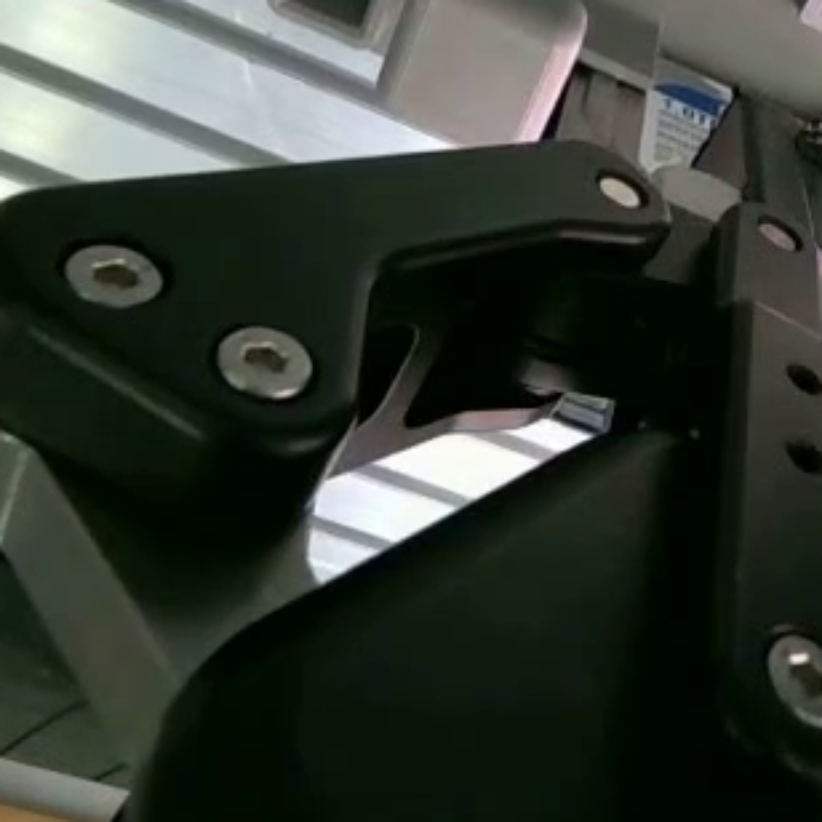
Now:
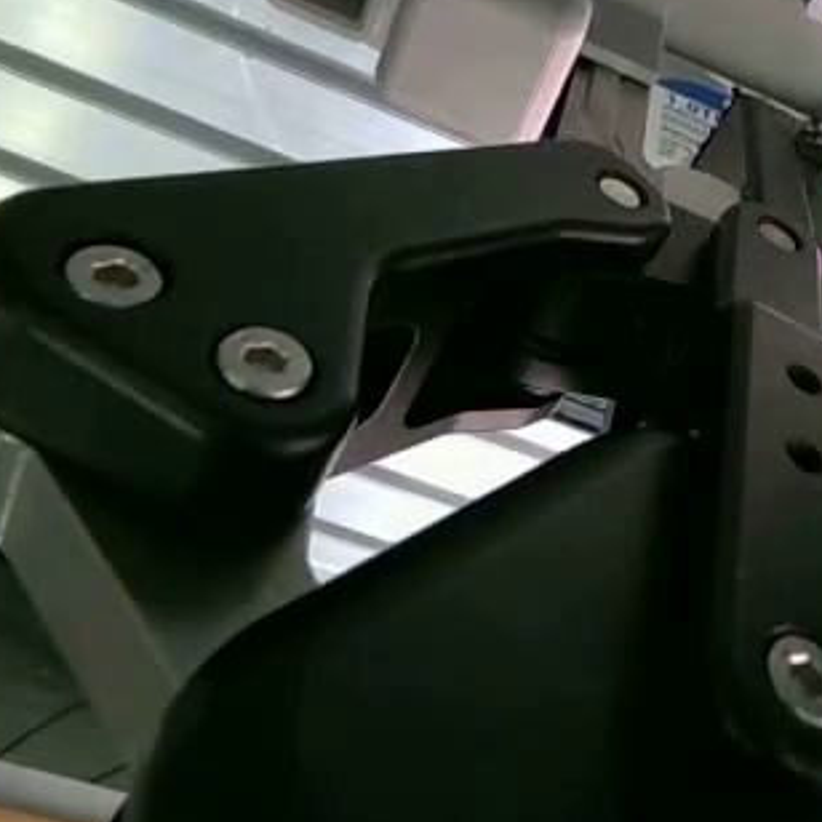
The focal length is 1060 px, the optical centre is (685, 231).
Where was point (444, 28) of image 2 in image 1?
[444, 38]
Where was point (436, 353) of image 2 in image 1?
on the gripper
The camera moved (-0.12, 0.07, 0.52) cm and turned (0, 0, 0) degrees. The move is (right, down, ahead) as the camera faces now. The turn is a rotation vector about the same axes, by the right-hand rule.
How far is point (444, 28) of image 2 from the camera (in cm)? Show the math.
Same point in image 1: (444, 38)
Lens distortion: small
Corrected for the turn = (444, 38) rotated by (0, 0, 0) degrees = (444, 38)
Disparity in y = 38 - 28 = 10 px
Pixels from centre = 38 - 231 = -193 px
Depth = (focal length * move down - pixels from centre * move ahead) / disparity = (1060 * 0.07 - (-193) * 0.52) / 10 = (74.2 - (-100.36)) / 10 = 174.56 / 10 = 17.5 cm
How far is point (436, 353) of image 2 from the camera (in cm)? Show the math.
Same point in image 1: it moves with the camera, so can't triangulate
Depth by eye ~ 10.4 cm
